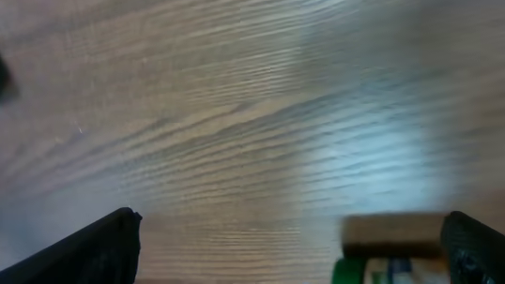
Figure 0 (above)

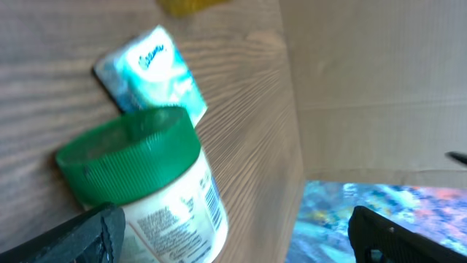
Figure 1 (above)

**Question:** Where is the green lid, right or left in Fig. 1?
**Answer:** left

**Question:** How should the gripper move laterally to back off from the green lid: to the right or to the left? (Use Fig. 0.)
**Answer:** left

